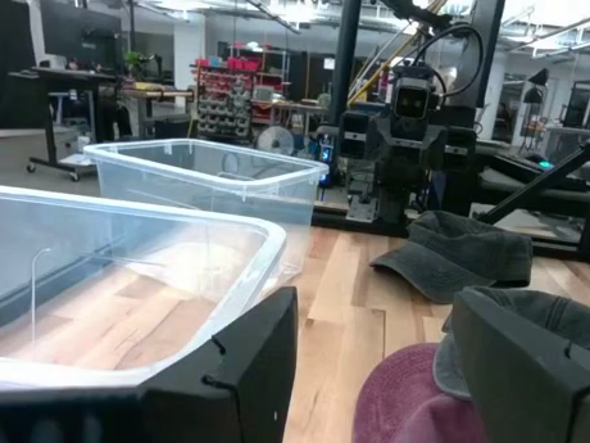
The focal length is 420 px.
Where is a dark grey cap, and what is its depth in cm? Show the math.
Pixel: (458, 254)
Opposite edges: (403, 244), (527, 284)
Size in pixels = sqrt((527 - 403)^2 + (284 - 244)^2) = 130 px
Real size ≈ 18.0 cm
Distance from the camera = focal length * real size / size in pixels = 420 * 18.0 / 130 = 58.2 cm
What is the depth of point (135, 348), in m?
0.387
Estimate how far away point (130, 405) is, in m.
0.035
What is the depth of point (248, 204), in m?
0.414
